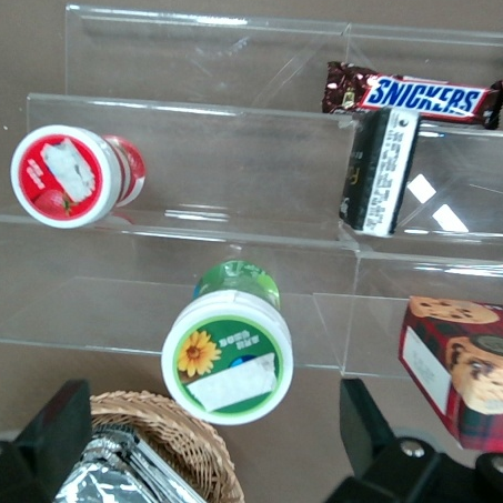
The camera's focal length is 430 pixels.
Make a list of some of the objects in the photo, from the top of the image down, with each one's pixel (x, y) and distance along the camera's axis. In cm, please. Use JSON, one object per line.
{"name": "black box", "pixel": [381, 157], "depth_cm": 24.8}
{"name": "wicker basket", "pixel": [189, 444], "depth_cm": 42.9}
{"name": "silver foil packet", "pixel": [117, 465], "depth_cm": 33.9}

